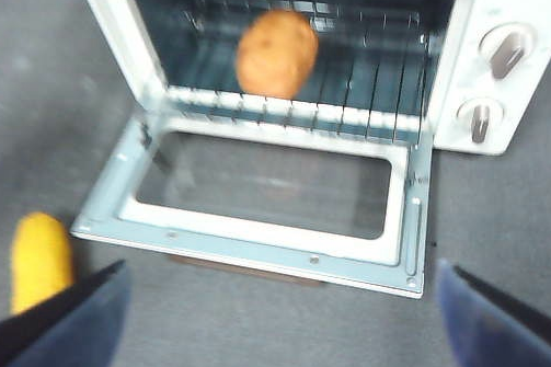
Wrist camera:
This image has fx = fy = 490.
Do you need to move left to be aligned with the yellow vegetable near (41,254)? True or false? True
In order to align with the oven near (273,173), should the arm translate left or right? Left
